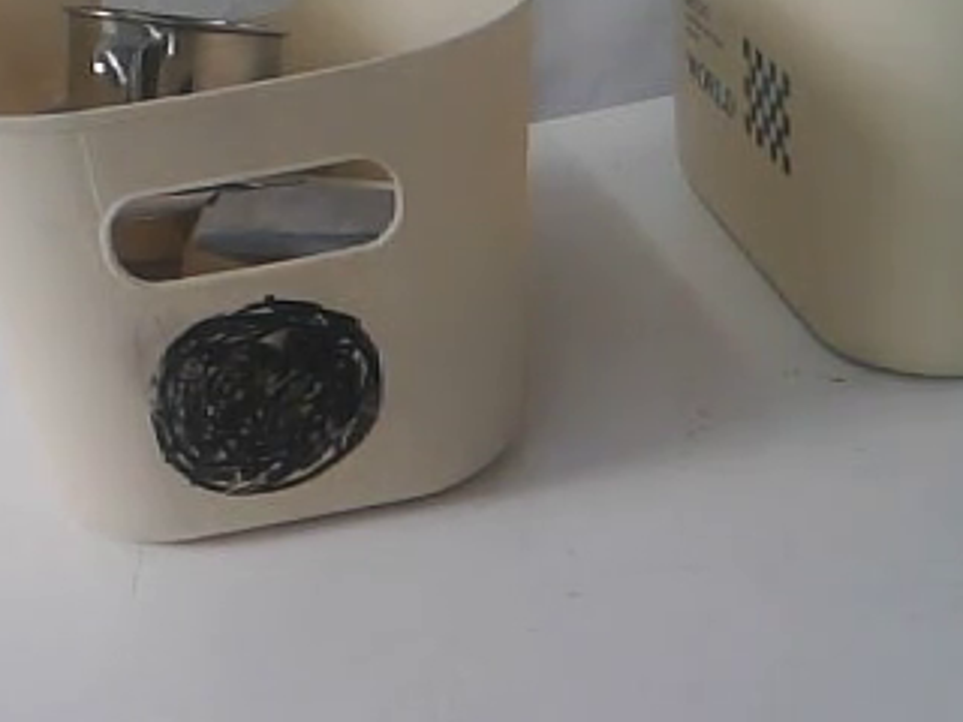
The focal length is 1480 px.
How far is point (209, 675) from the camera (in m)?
0.42
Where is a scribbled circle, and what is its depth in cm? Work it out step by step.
Position in the image: (269, 386)
Opposite edges: (154, 397), (380, 397)
Size in the image = 380 - 154 = 226 px
Physical size ≈ 6.7 cm
Depth = focal length × physical size / size in the image = 1480 × 6.7 / 226 = 43.9 cm
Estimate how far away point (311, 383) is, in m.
0.43
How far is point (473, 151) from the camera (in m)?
0.40
